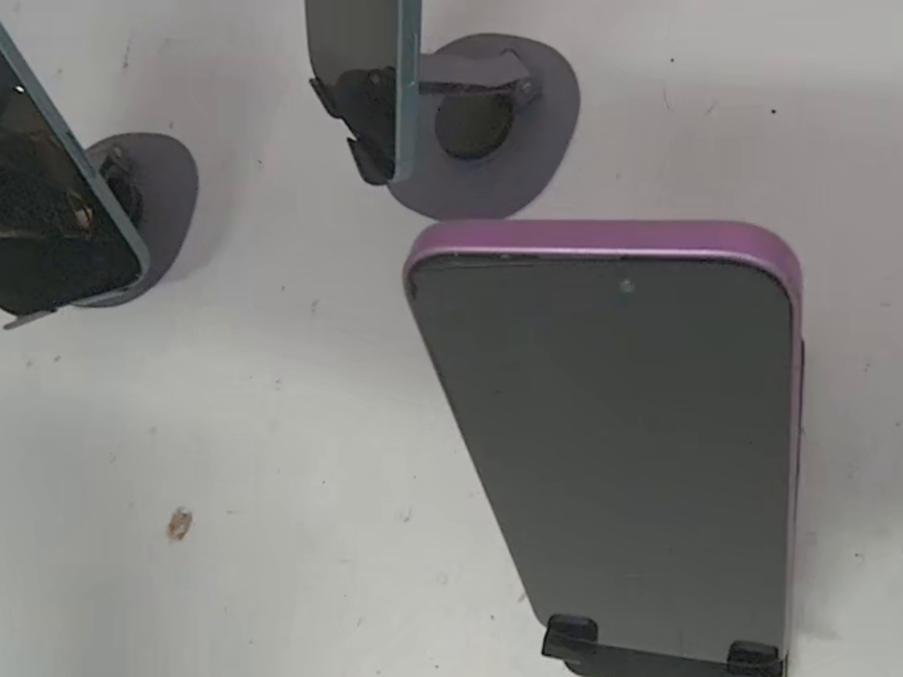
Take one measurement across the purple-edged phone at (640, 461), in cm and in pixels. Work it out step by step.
Physical size ≈ 6.9 cm
Edge pixels: (473, 461), (797, 461)
Size in the image = 797 − 473 = 324 px
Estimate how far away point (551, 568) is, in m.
0.235
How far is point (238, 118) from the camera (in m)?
0.403
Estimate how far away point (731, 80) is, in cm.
34.1
